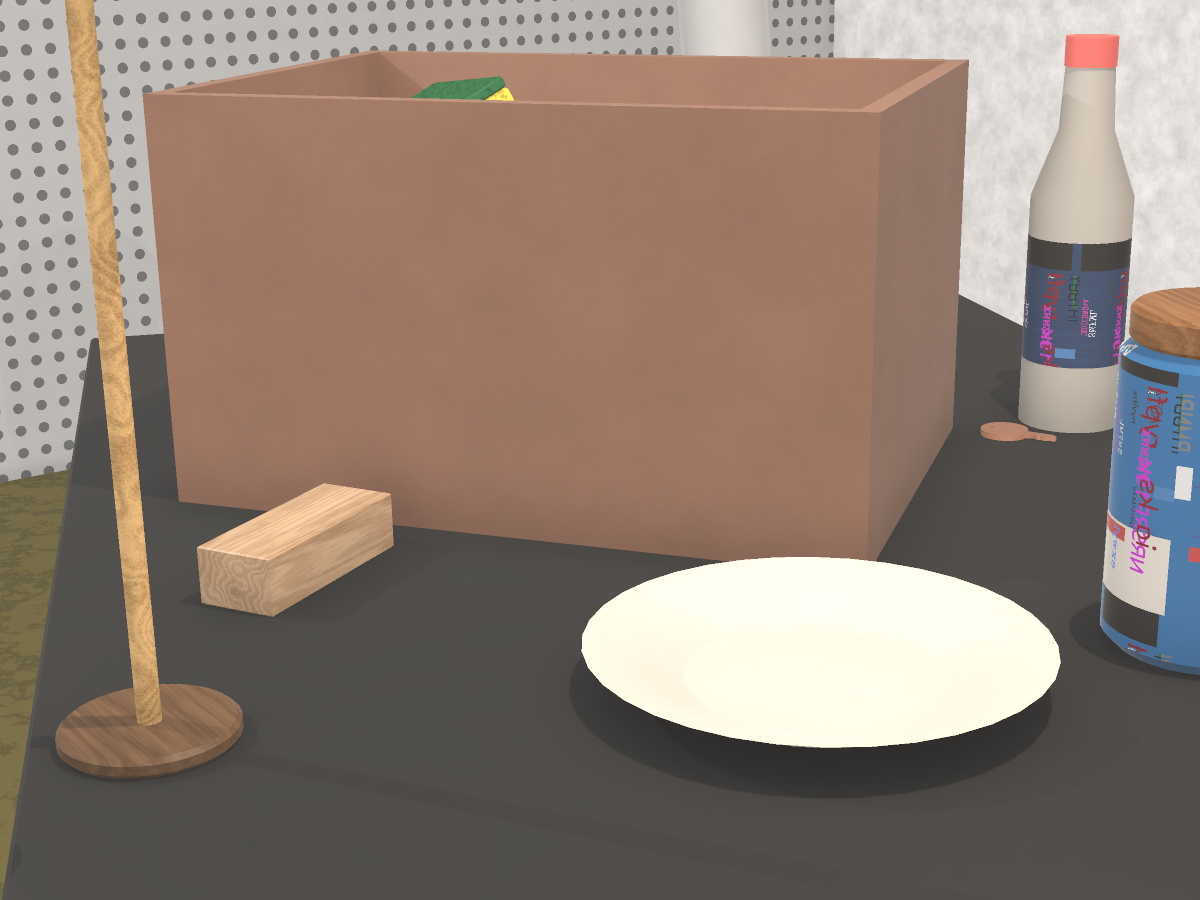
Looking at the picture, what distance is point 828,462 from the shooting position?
85.5 centimetres

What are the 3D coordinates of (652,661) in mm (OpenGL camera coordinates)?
(22, -88, -751)

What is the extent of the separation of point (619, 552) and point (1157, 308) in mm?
294

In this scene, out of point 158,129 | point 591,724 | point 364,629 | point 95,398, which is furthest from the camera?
point 95,398

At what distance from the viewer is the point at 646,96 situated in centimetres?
109.2

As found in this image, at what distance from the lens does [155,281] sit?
4152 millimetres

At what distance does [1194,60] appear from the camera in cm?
415.3

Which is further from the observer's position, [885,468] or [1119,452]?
[885,468]

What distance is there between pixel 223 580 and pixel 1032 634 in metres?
0.364

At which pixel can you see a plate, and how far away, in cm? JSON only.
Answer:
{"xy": [820, 652], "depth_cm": 77.0}

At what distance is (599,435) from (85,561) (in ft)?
0.867

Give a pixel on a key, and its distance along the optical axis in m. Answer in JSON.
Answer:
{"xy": [1011, 432], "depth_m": 1.075}

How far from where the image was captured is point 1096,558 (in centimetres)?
88.3

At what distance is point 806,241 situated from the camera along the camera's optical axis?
827mm

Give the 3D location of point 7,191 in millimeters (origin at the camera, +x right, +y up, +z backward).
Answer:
(-1284, 560, -3912)

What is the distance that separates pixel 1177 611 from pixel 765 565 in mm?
184

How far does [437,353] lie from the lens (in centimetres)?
90.8

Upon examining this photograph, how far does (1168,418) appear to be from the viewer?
0.724m

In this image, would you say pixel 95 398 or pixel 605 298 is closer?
pixel 605 298
